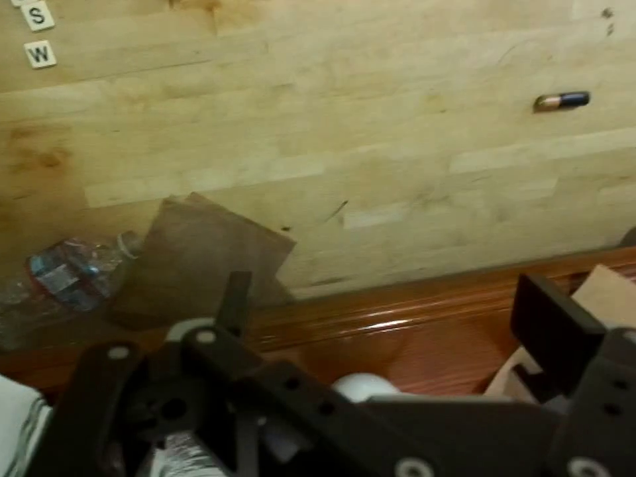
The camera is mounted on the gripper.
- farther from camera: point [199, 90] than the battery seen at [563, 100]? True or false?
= False.
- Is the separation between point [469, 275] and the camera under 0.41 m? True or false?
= False.
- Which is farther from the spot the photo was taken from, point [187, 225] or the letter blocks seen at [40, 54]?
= point [187, 225]
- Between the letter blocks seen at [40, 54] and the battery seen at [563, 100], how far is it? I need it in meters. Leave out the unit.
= 0.484
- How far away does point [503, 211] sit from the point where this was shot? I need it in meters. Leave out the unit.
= 0.567
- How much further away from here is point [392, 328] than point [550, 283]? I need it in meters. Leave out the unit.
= 0.325
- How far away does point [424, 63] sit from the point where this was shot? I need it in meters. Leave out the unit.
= 0.457
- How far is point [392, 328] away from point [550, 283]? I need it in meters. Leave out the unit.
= 0.333
